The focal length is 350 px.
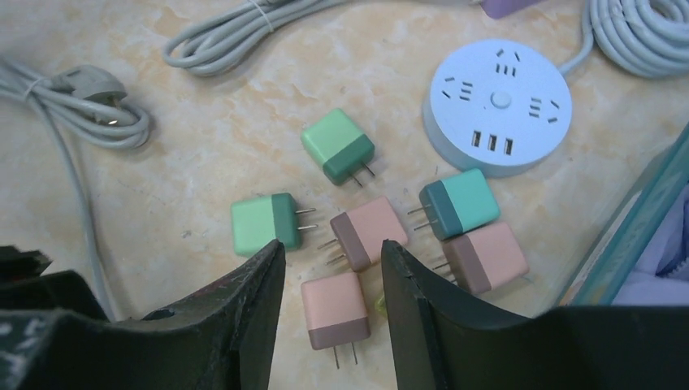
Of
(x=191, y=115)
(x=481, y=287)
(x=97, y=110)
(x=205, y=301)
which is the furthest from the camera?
(x=191, y=115)

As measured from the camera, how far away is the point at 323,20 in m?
0.322

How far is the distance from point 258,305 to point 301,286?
0.152m

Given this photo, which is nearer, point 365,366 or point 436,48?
point 365,366

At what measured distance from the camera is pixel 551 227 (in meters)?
0.272

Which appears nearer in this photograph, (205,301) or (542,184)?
(205,301)

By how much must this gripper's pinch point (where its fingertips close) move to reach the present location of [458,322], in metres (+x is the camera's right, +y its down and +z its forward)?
(0.024, 0.002, -0.086)

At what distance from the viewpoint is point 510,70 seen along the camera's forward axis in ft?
0.895

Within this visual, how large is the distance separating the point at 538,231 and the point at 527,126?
8.1 centimetres

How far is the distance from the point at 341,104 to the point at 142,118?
16.4 cm

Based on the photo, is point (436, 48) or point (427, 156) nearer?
point (427, 156)

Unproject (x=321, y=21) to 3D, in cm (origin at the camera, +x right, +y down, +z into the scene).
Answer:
(-2.2, -16.2, 32.2)

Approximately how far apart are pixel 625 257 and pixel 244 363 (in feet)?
0.661

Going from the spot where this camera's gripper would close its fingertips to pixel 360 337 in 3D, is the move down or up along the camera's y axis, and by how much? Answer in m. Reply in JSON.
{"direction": "down", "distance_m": 0.072}

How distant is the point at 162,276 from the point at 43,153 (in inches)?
6.13

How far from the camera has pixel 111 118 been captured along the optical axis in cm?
26.8

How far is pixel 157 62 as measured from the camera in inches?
12.41

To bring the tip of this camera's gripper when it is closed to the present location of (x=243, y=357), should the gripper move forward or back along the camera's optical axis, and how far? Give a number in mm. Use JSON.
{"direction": "back", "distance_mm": 66}

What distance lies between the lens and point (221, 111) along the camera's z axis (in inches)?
11.88

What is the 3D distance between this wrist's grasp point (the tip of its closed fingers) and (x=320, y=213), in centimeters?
13.1

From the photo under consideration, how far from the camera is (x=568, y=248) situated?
0.877 feet

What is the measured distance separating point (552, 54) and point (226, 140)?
29.5 centimetres

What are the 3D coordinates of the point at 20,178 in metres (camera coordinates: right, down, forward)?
(-0.272, -0.016, 0.291)

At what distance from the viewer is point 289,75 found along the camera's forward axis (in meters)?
0.309

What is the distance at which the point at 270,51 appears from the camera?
12.41 inches

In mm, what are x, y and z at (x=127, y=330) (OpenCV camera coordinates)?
(-26, 16, 41)

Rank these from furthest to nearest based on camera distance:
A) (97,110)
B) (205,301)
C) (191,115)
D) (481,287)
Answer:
(191,115) → (97,110) → (481,287) → (205,301)
